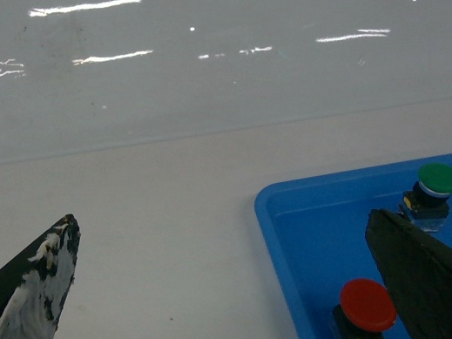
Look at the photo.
### Which side should I shove the shallow blue tray at pixel column 312, row 218 from, left or right, so it slides out of the frame across the closer side edge?
a. left b. right
a

### Fill the blank with left or right so the sentence is incorrect for the camera view: 'The gripper is not to the ___ of the green-capped button at pixel column 440, row 177.'
a. left b. right
a

